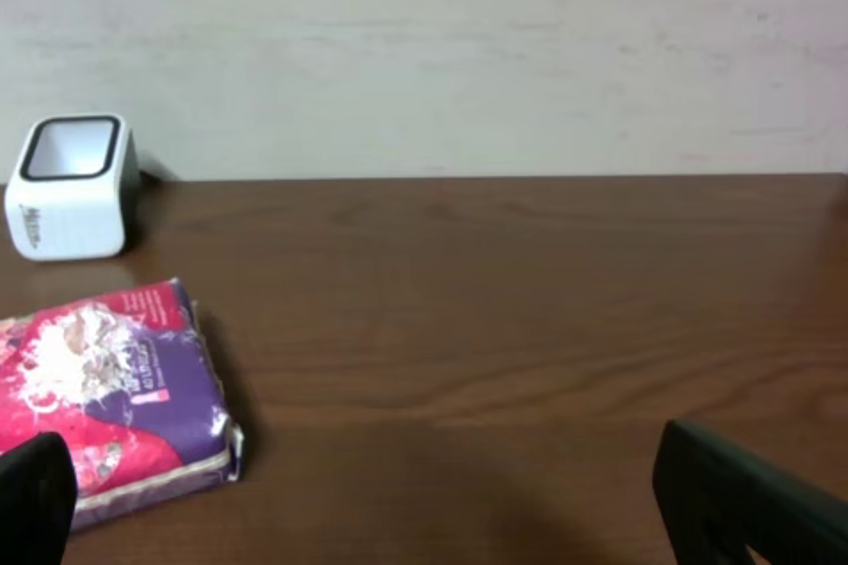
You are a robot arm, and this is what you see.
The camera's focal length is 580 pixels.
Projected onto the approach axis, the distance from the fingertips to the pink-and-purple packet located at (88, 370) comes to 15.2 cm.
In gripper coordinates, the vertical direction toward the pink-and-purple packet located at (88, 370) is down.
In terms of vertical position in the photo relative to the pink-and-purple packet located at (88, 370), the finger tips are further down.
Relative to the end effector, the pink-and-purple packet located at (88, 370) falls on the left.
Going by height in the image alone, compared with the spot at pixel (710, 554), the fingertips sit higher.
